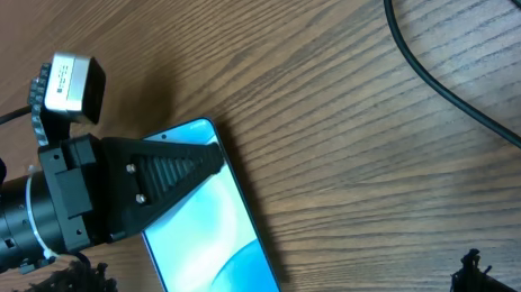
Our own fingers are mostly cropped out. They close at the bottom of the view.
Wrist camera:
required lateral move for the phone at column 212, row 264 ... left
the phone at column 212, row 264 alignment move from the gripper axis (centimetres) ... left by 5.0, down by 11.1
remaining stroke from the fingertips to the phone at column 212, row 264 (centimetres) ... 13.2
